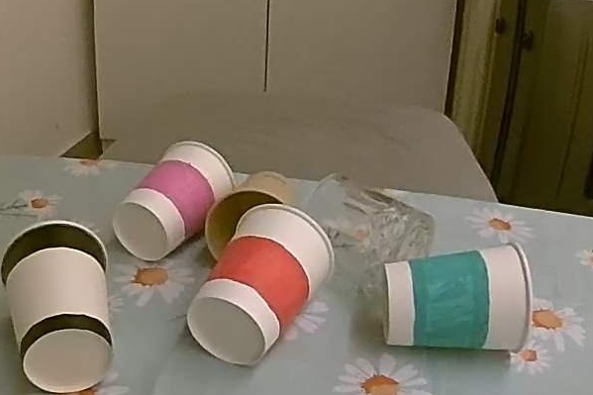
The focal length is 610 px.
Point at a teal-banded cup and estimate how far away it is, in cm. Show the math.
Position in the image: (458, 299)
Opposite edges: (455, 346), (459, 253)
Span in the image = √((459 − 455)² + (346 − 253)²) = 93 px
Real span ≈ 5.9 cm
Distance from the camera = focal length × real span / span in the image = 610 × 5.9 / 93 = 38.7 cm
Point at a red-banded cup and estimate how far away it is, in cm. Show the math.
Position in the image: (277, 258)
Opposite edges: (219, 358), (305, 213)
Span in the image = √((305 − 219)² + (358 − 213)²) = 169 px
Real span ≈ 11.0 cm
Distance from the camera = focal length × real span / span in the image = 610 × 11.0 / 169 = 39.7 cm
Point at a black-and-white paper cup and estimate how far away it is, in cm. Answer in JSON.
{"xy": [51, 267], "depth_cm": 35.4}
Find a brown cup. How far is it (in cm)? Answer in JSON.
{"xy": [266, 187], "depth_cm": 45.7}
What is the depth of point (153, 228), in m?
0.460
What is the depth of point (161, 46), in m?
1.636
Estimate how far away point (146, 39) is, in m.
1.634
